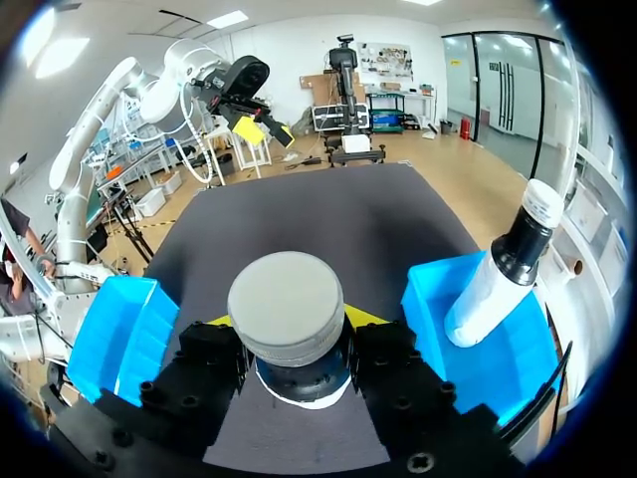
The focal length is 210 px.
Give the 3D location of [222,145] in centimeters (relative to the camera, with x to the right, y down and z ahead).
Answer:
(-160.5, -166.1, 354.4)

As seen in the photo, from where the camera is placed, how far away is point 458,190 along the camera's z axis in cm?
170.9

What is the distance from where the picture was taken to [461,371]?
156 millimetres

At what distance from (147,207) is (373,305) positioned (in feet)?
9.232

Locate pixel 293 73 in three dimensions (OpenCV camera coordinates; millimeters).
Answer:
(-243, -2843, 2950)

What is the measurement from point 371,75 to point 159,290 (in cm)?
434.5

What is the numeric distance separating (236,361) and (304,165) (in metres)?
2.591

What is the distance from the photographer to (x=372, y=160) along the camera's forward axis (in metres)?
2.287

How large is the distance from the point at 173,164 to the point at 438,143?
5.006 meters

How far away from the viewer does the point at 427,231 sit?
1.130ft

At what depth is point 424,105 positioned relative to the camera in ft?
10.580

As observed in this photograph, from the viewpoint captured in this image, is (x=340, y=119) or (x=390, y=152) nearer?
(x=390, y=152)

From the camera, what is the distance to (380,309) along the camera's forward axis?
0.253 meters

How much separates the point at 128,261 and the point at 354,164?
8.901ft

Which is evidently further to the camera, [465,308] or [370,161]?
[370,161]

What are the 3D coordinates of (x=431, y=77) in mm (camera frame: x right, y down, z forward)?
(2526, -3164, 2813)

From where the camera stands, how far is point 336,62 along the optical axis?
1.671 metres

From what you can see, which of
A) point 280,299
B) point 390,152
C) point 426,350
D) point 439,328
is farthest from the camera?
point 390,152

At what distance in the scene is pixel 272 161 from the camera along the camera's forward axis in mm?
2790

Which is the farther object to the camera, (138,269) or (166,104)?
(138,269)

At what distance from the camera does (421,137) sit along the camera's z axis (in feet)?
9.561

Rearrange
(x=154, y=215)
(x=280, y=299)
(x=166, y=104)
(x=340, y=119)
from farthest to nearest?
1. (x=340, y=119)
2. (x=154, y=215)
3. (x=166, y=104)
4. (x=280, y=299)

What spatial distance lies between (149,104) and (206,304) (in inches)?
16.21
